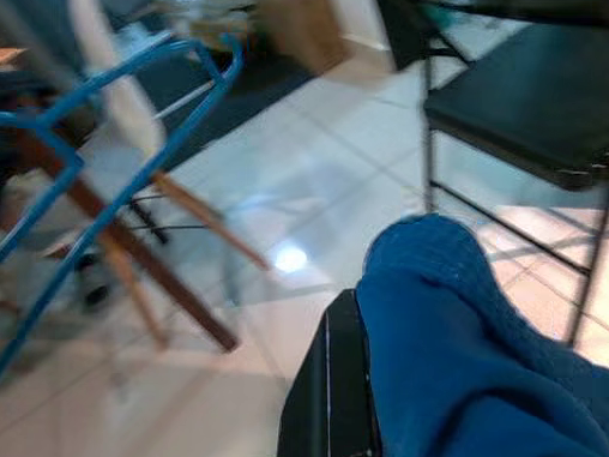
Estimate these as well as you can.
How far into the scene is the point at x=319, y=335, counting from the camera? Answer in a sentence. The point at x=319, y=335 lies at roughly 9.3 cm from the camera.
farther from camera: the point at x=426, y=25 or the point at x=354, y=383? Answer in a sentence. Of the point at x=426, y=25 and the point at x=354, y=383, the more remote from the camera is the point at x=426, y=25.
How far away does the point at x=313, y=359 sit from the point where this was shot? Answer in a sentence. In this image, the depth of the point at x=313, y=359 is roughly 8.4 cm.
Say the depth of the point at x=476, y=127. Answer in a sentence. The z-distance from the camera to the point at x=476, y=127 is 79.1 cm.
